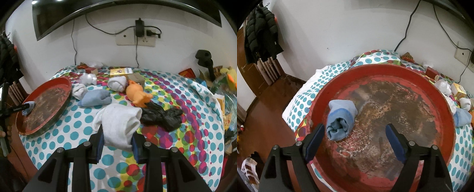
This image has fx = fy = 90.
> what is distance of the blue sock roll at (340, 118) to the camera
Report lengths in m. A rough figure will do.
0.14 metres
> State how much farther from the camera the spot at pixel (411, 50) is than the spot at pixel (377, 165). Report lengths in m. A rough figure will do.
0.18 metres
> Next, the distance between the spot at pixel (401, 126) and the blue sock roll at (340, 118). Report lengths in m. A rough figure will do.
0.12 metres
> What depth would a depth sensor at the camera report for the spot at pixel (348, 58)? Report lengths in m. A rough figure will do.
0.54 metres
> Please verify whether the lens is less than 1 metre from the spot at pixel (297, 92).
Yes
